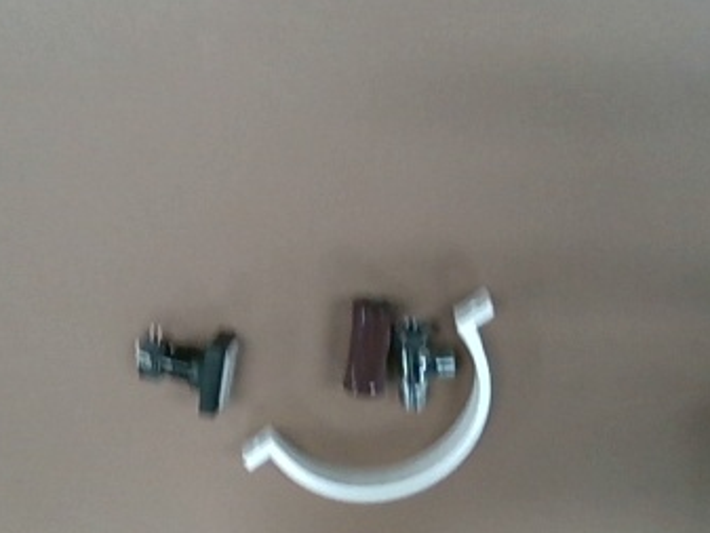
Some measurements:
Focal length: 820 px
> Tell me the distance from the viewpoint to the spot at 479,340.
52.8 cm.
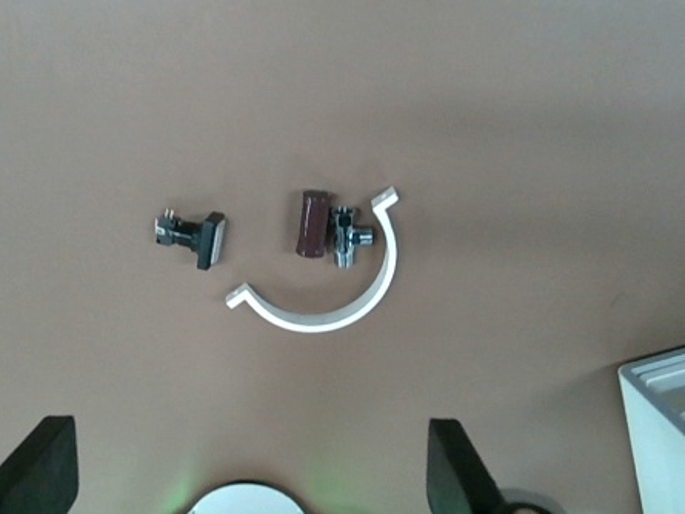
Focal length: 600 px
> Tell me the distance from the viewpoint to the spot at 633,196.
60.7 cm.
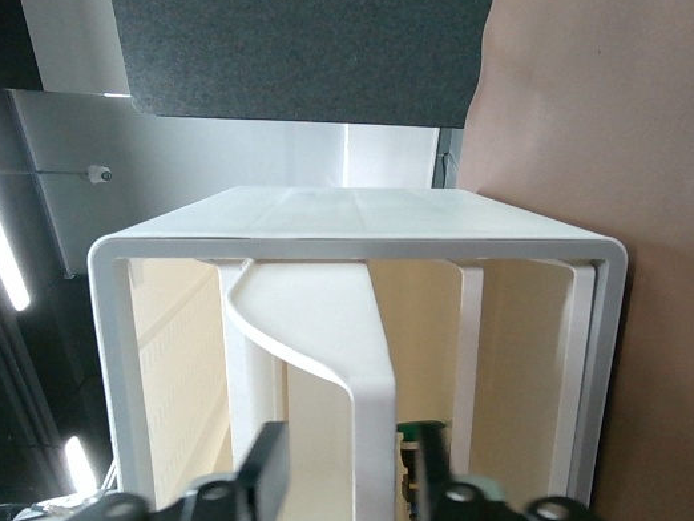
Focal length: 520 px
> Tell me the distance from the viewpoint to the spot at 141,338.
31.2 cm.
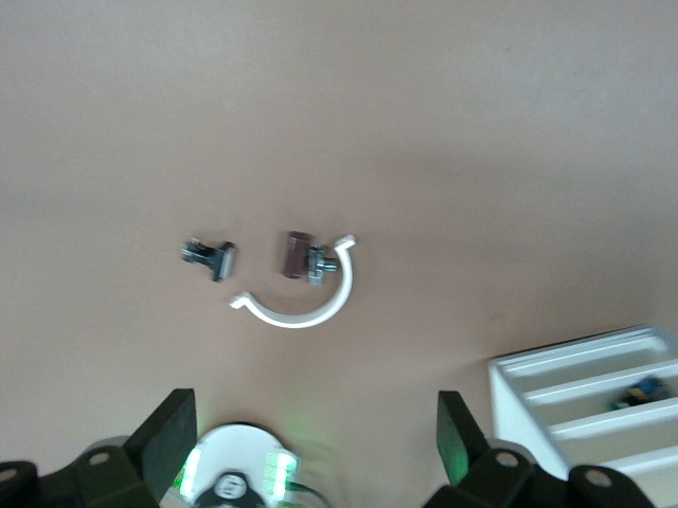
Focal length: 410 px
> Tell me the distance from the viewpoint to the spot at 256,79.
49.5 cm.
